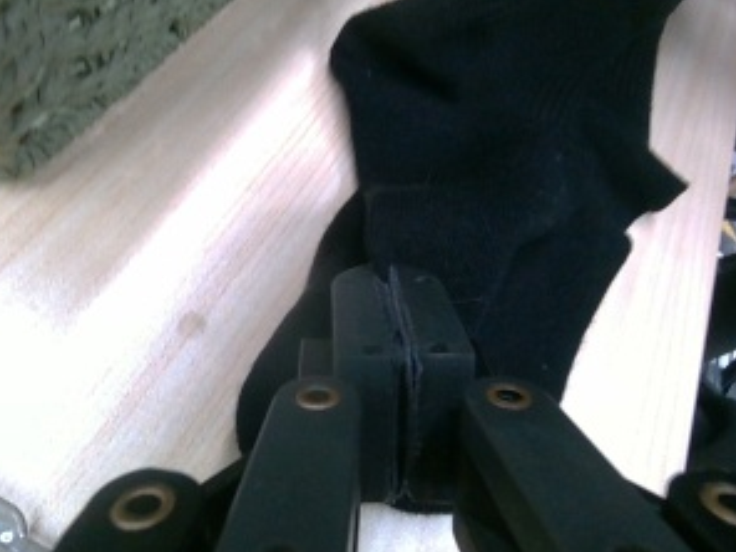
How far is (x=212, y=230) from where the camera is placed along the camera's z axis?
0.13m

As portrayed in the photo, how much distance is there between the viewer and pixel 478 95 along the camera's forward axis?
180 mm

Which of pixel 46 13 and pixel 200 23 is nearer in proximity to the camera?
pixel 46 13

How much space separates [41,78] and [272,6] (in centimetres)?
8.7

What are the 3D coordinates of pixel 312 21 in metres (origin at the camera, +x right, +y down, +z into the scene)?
(-0.018, -0.080, 0.166)

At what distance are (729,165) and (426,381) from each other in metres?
0.24

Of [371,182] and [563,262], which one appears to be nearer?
[371,182]

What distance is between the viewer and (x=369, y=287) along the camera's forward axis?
0.330 feet

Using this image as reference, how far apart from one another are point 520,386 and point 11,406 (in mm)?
94

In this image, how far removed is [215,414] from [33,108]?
72 mm

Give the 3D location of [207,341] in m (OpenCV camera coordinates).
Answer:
(-0.037, 0.015, 0.121)

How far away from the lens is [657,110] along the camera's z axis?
239 mm

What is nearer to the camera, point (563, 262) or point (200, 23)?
point (200, 23)

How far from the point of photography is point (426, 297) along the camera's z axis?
0.308 ft

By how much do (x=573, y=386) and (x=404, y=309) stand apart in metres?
0.10

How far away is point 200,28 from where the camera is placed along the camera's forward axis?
14.4 cm

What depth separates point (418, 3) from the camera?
17.1 cm

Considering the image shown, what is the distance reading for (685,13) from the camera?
0.28m

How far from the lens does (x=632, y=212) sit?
19.8 centimetres

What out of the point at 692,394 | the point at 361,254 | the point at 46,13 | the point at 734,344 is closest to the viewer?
the point at 46,13

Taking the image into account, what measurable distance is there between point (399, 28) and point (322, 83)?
3.0cm

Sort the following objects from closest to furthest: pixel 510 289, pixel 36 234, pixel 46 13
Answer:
pixel 46 13, pixel 36 234, pixel 510 289

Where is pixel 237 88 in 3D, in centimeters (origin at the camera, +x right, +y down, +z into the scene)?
(-3.6, -5.2, 14.6)
